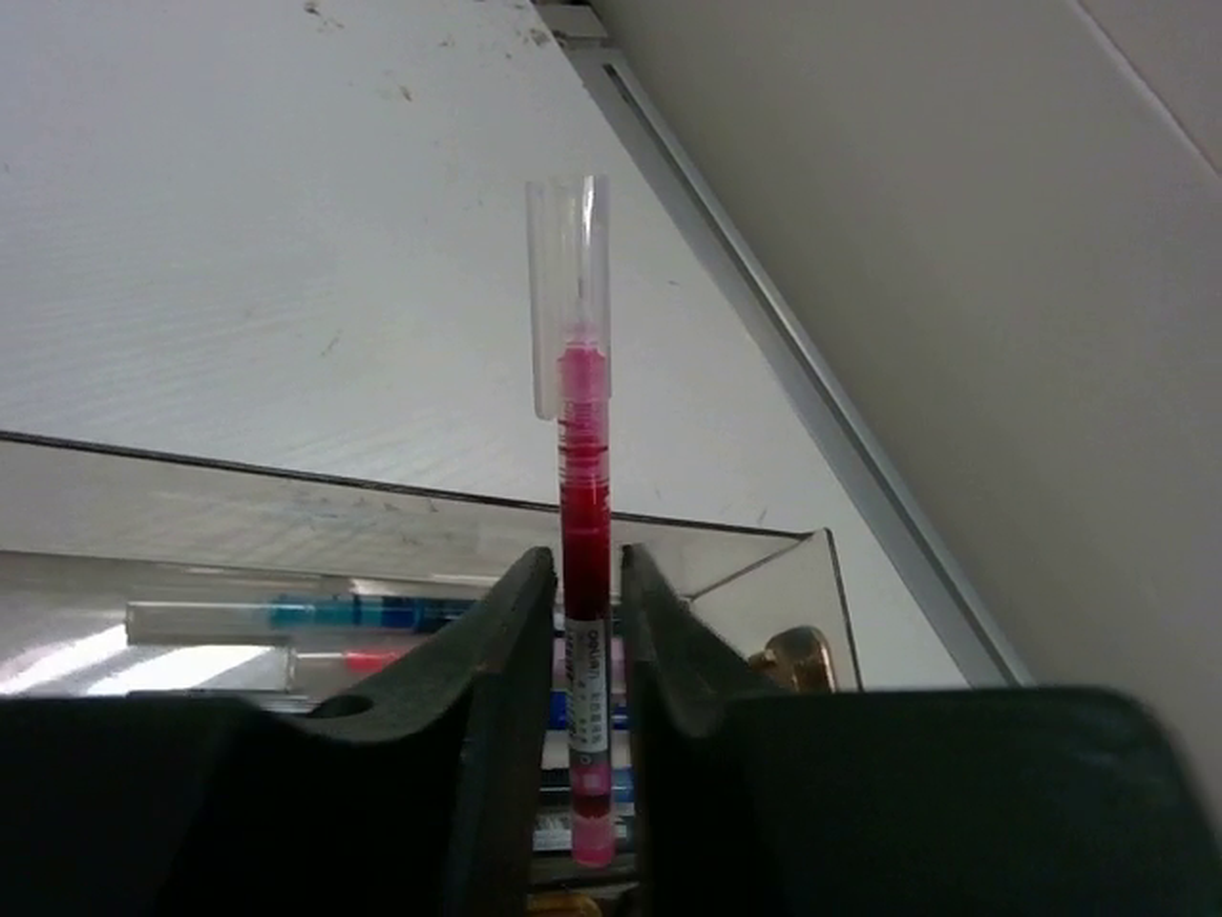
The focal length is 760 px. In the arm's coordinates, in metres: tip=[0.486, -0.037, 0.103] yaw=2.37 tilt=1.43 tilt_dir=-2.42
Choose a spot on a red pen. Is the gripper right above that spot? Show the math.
Red pen: at (585, 459)
Spot straight below the gripper: (472, 662)
Offset right in the image ≈ -0.012 m (measured parallel to the ground, though from here the point appears right of the landing spot)
Offset up in the image ≈ 0.008 m
Image right, in the arm's axes = (cos(yaw), sin(yaw)) = (cos(2.37), sin(2.37)) = (-0.717, 0.697)
Image up, in the arm's axes = (-sin(yaw), cos(yaw)) = (-0.697, -0.717)
Move = offset right * image right + offset up * image up = -0.012 * (-0.717, 0.697) + 0.008 * (-0.697, -0.717) = (0.003, -0.014) m
New position = tip + move = (0.486, -0.037) + (0.003, -0.014) = (0.489, -0.051) m
Length of the move = sqrt(0.003^2 + (-0.014)^2) = 0.014 m
Lined up (within 0.02 m)? 0.014 < 0.02, so yes
